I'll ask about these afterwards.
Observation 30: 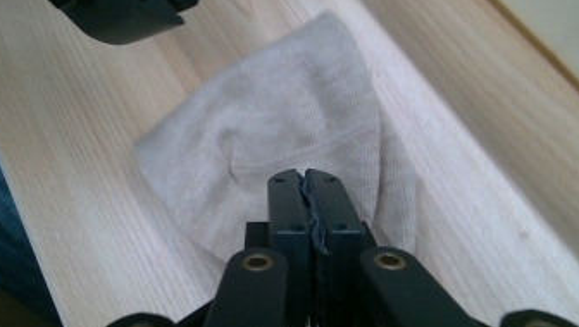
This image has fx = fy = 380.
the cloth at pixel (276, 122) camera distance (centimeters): 15
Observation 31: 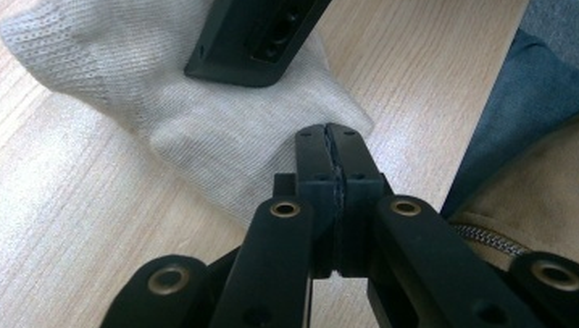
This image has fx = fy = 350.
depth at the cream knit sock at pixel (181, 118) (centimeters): 10
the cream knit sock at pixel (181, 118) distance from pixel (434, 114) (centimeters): 9
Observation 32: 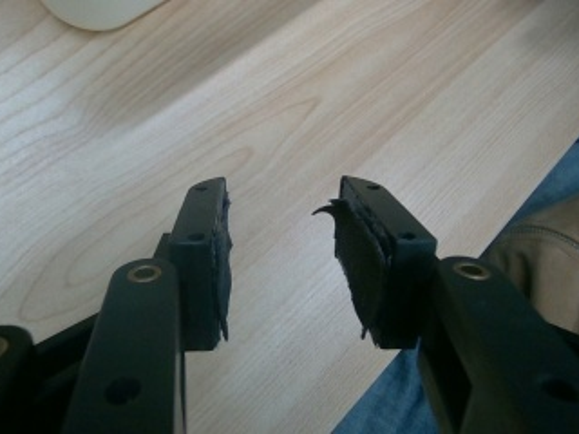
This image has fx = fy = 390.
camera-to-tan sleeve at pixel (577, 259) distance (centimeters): 27
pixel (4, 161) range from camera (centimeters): 16
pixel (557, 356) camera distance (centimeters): 6
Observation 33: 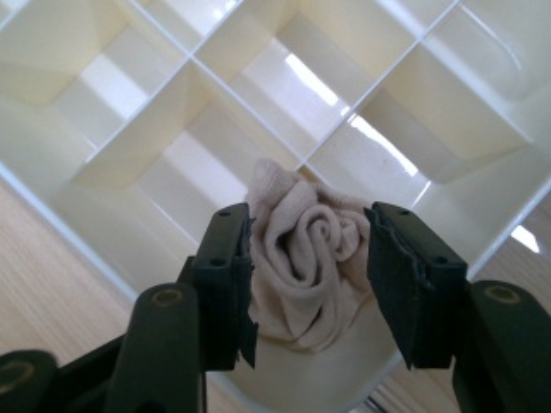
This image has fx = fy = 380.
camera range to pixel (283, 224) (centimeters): 13
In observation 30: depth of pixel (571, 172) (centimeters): 14
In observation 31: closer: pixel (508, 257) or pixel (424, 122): pixel (424, 122)
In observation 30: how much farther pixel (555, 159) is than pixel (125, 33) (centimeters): 6
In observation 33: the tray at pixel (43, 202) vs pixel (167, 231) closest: tray at pixel (43, 202)
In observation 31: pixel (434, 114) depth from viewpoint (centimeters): 13
